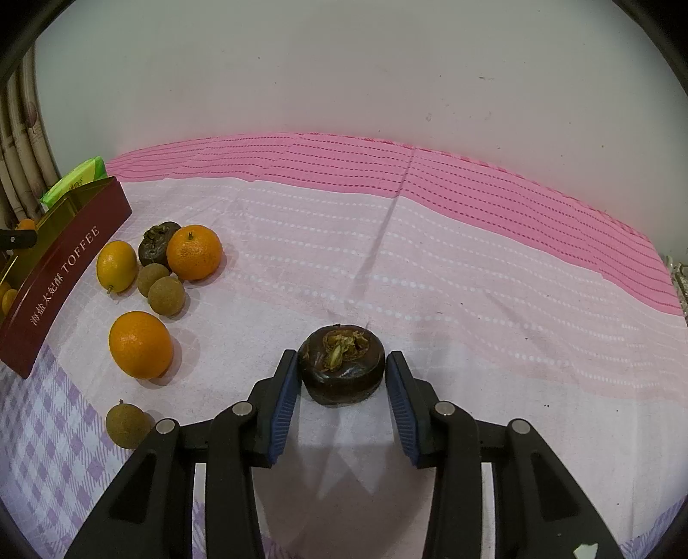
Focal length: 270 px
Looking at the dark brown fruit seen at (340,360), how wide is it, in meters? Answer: 0.036 m.
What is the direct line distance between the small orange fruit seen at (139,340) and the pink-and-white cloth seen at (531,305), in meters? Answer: 0.236 m.
